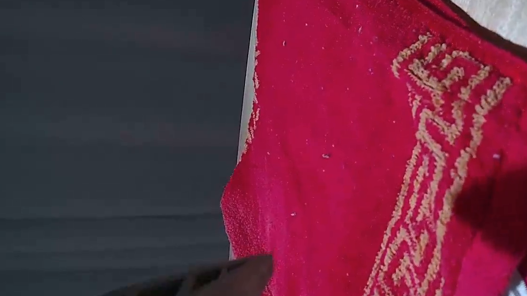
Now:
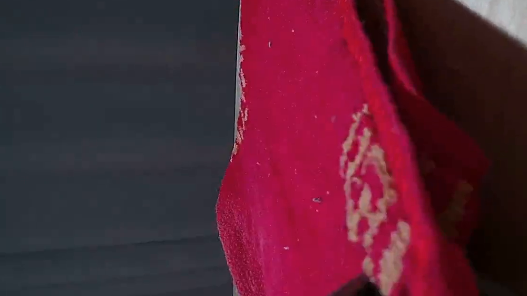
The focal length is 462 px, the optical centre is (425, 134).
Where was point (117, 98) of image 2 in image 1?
[123, 74]
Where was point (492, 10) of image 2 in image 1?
[471, 6]
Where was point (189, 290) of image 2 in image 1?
[179, 267]
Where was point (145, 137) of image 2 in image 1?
[147, 114]
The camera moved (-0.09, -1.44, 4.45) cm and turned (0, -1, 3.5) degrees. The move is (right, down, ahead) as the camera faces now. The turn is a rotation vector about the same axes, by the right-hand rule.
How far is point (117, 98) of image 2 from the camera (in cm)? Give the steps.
Same point in image 1: (123, 74)
Lens distortion: too large to triangulate
Estimated depth ≈ 91.4 cm
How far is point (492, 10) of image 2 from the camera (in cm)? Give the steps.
Same point in image 1: (471, 6)
Lens distortion: small
With the camera's turn undone = (471, 6) rotated by (0, 1, -3.5) degrees = (471, 3)
Shift in x = 471 - 492 = -21 px
Pixels from centre = 471 - 425 = 46 px
Depth = (focal length · move right - pixels from centre · move ahead) / shift = (462 · (-0.09) - 46 · 4.45) / (-21) = (-41.58 - 204.7) / (-21) = -246.28 / (-21) = 11.7 cm
